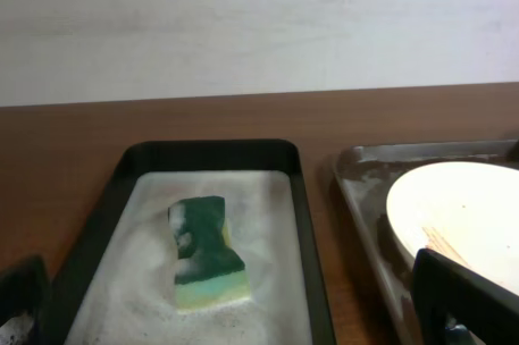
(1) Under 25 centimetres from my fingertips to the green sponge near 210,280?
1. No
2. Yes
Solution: 2
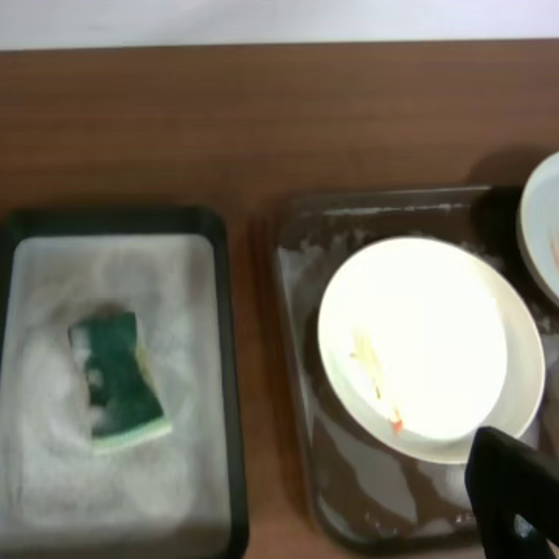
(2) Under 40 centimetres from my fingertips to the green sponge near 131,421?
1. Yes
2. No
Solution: 1
